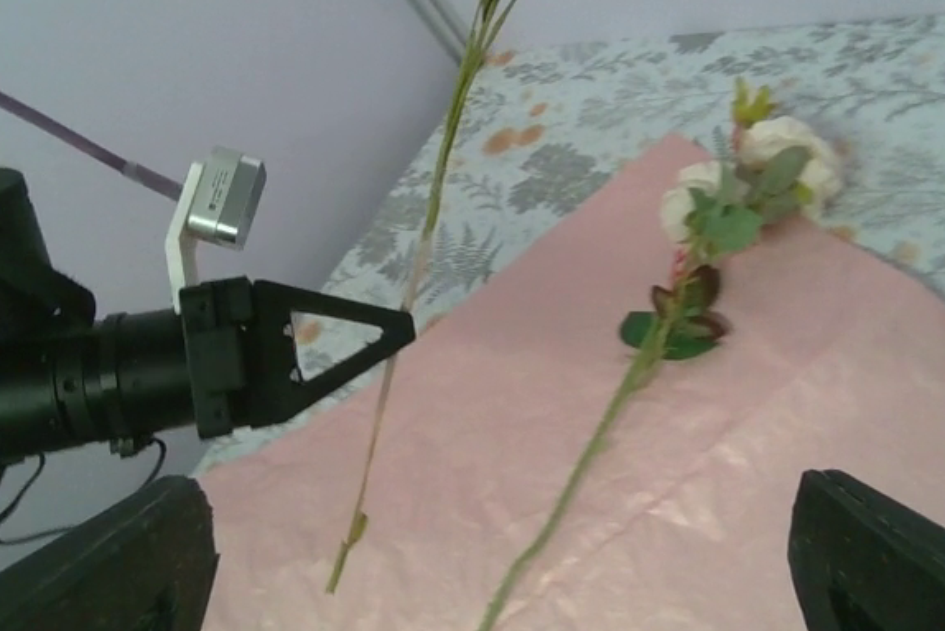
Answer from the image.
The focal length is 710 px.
Right or left: which direction should I push the green stem located at (644, 364) to close its gap with the photo's centre line? left
Of the two upright gridlines in a rule-of-thirds overlay, which one, left or right, is more distant from the white flower located at (781, 134)? left
If the screen darkens row by row starting at the top, which of the green stem located at (644, 364) or the white flower located at (781, 134) goes dark first? the white flower
